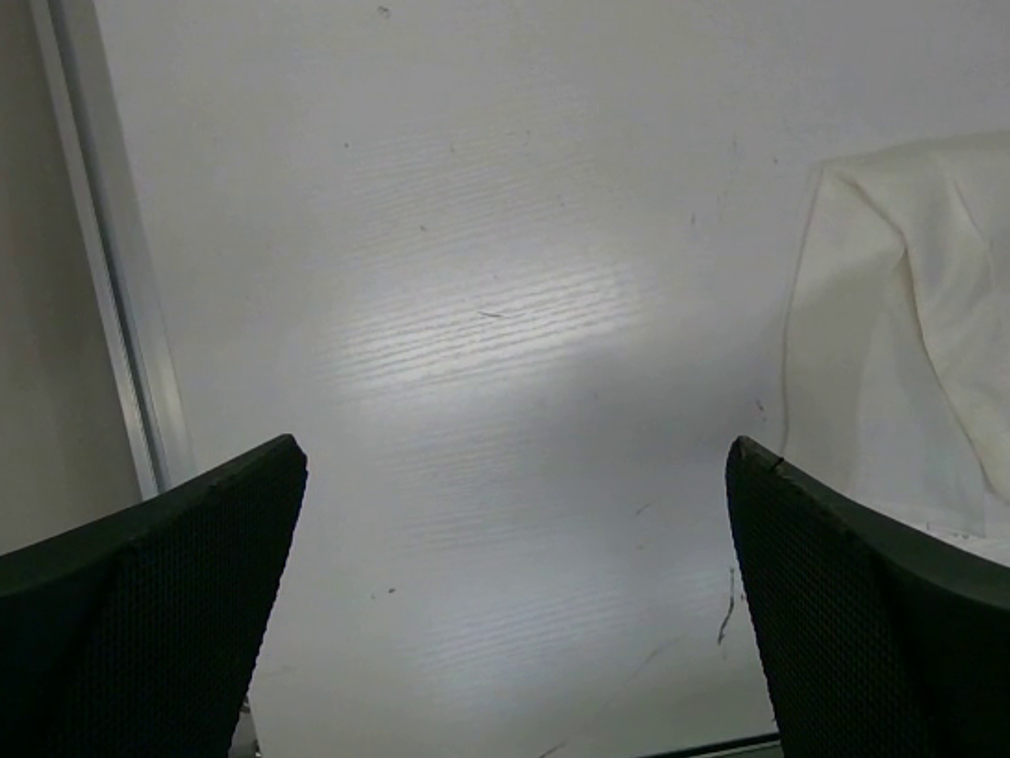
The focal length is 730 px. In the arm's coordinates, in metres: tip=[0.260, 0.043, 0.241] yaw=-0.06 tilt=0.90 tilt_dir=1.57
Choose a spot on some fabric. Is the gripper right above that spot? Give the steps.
Fabric: at (960, 323)
Spot straight below the gripper: (559, 406)
Gap right in the image ~ 0.203 m
Gap up in the image ~ 0.044 m
Image right, in the arm's axes = (cos(yaw), sin(yaw)) = (cos(-0.06), sin(-0.06)) = (0.998, -0.060)
Image up, in the arm's axes = (-sin(yaw), cos(yaw)) = (0.060, 0.998)
Move = gap right * image right + gap up * image up = 0.203 * (0.998, -0.060) + 0.044 * (0.060, 0.998) = (0.205, 0.032) m
New position = tip + move = (0.260, 0.043) + (0.205, 0.032) = (0.465, 0.075) m
Length of the move = sqrt(0.205**2 + 0.032**2) = 0.207 m
Lined up (within 0.02 m)? 0.207 >= 0.02, so no
